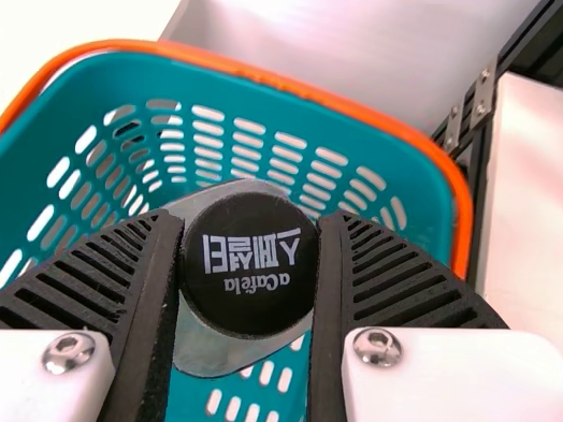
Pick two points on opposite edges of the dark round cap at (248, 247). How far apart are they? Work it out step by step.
True size ~ 3.8 cm
Endpoints: (248, 192), (248, 336)
Size in pixels = 336 - 192 = 144 px
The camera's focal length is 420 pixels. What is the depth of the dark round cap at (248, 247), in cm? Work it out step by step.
Distance from the camera = focal length * true size / size in pixels = 420 * 3.8 / 144 = 11.1 cm
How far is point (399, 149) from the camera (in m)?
0.28
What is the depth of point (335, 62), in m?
0.68
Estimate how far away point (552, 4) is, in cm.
33.0
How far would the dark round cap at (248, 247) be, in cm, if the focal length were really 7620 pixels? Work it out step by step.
Distance from the camera = focal length * true size / size in pixels = 7620 * 3.8 / 144 = 201.1 cm
